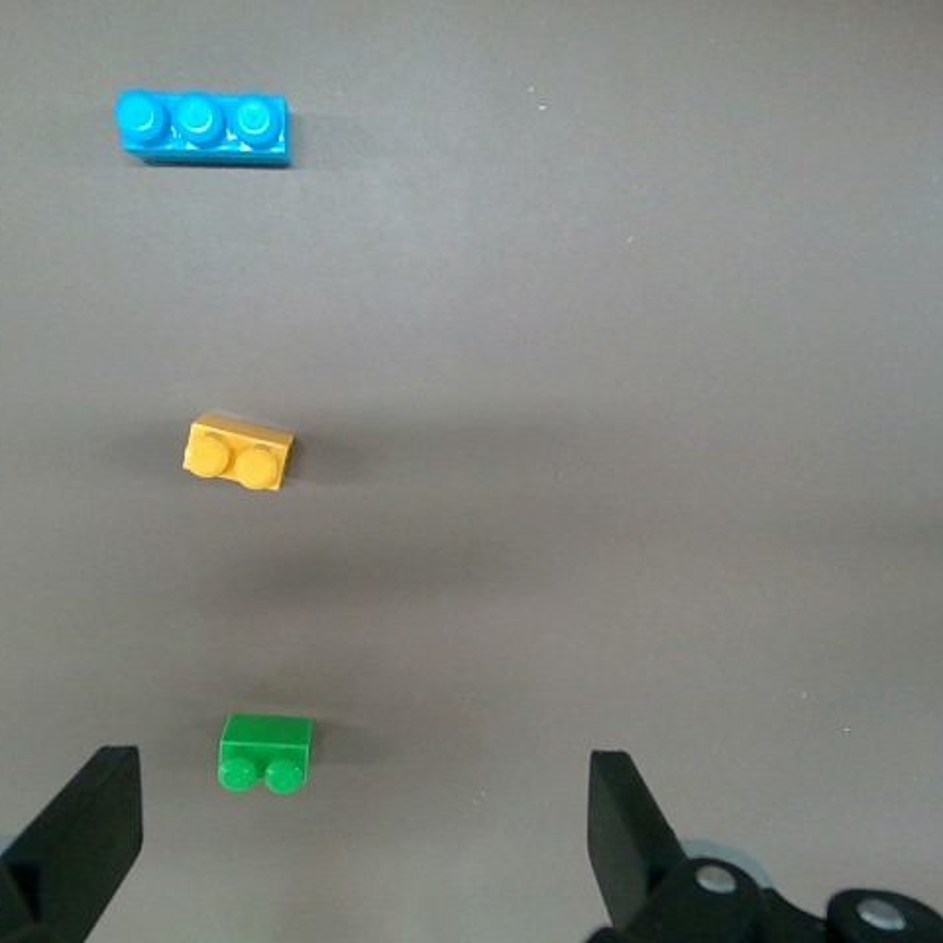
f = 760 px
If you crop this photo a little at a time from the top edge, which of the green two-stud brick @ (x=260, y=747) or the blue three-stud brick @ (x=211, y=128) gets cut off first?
The blue three-stud brick
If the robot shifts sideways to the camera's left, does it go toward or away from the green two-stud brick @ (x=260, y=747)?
Toward
